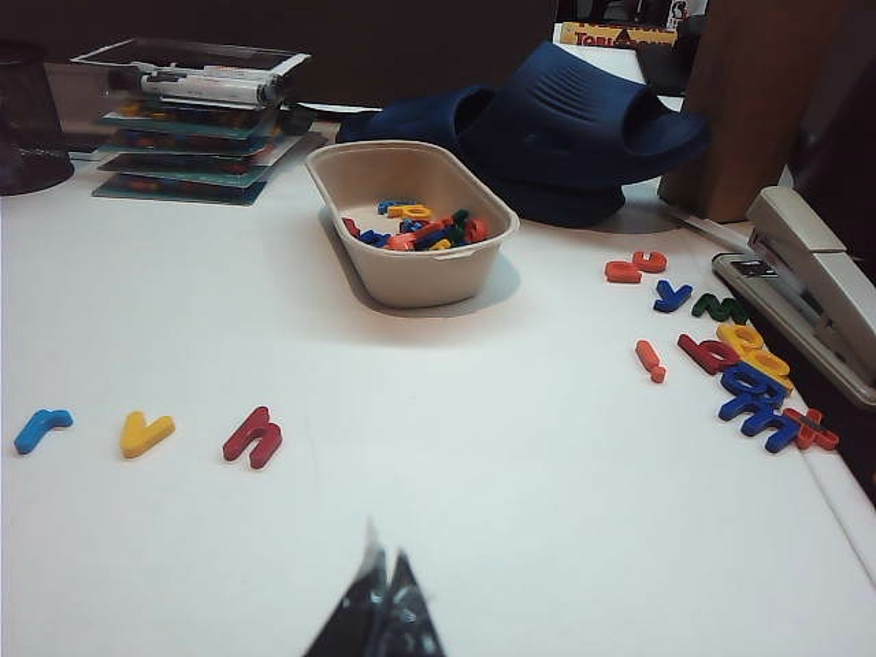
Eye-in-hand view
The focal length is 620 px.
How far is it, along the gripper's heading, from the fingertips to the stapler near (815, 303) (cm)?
27.3 cm.
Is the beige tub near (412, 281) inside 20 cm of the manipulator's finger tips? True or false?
False.
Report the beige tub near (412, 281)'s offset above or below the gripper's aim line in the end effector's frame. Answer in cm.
8.7 cm down.
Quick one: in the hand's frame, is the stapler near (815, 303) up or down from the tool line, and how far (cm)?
10.4 cm down.
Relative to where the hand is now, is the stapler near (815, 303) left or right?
Right.
